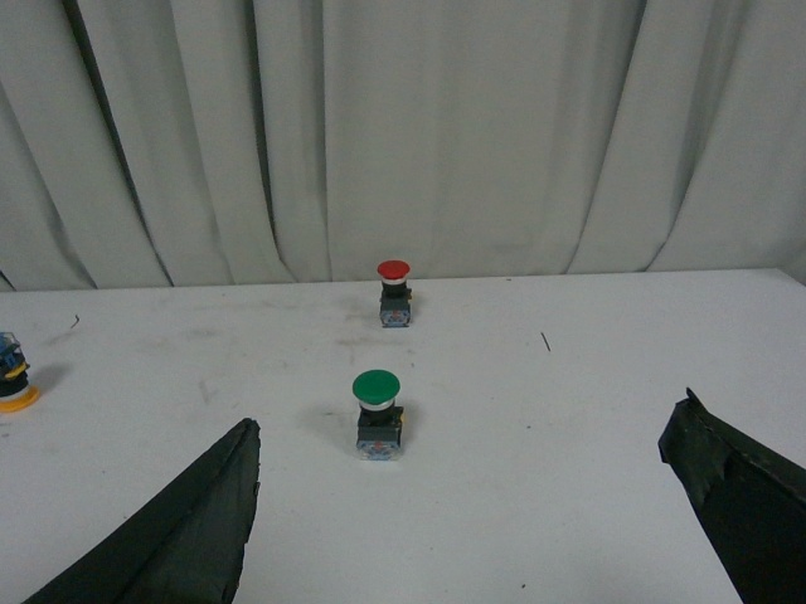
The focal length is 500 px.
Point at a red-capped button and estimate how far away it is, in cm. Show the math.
Pixel: (393, 269)
Endpoints: (378, 269), (409, 269)
Size in pixels = 409 - 378 = 31 px
Physical size ≈ 3.6 cm
Depth = focal length · physical size / size in pixels = 500 · 3.6 / 31 = 58.1 cm
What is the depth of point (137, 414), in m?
0.49
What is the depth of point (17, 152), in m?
0.59
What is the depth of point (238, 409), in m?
0.49
